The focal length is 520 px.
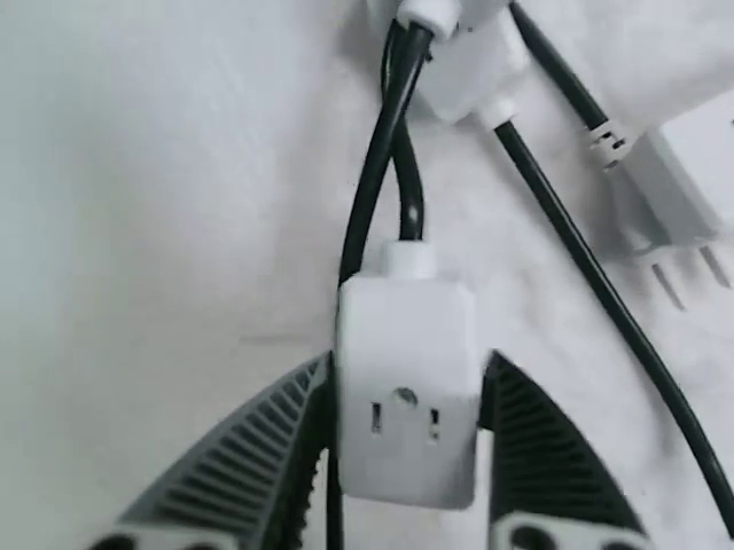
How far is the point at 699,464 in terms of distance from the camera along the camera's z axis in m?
0.147

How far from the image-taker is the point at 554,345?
0.157 m

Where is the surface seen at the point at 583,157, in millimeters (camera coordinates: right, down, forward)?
(60, -33, 145)

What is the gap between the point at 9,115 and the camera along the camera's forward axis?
0.191 m

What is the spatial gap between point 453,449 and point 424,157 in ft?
0.284

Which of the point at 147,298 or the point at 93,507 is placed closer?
the point at 147,298

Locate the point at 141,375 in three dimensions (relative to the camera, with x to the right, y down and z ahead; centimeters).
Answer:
(-8.7, 3.8, 19.8)

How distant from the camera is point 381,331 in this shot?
0.113 m

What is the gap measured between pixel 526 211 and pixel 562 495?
8.8 centimetres

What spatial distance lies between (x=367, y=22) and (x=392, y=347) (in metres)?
0.099

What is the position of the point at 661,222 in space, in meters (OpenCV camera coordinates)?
(0.075, -0.014, 0.134)

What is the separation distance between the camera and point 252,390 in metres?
0.187

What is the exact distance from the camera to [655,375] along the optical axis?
5.78 inches

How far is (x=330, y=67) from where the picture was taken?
0.519ft

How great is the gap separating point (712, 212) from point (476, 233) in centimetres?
6.0

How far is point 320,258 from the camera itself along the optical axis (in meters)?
0.171

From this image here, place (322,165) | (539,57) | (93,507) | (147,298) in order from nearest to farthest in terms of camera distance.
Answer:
(539,57) < (322,165) < (147,298) < (93,507)

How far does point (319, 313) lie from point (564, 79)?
102 millimetres

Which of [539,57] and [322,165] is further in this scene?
[322,165]

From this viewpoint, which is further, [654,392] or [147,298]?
[147,298]

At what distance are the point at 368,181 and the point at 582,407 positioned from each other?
9.7 cm

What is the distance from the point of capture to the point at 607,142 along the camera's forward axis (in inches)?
5.47

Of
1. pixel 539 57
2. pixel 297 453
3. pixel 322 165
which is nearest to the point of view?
pixel 297 453
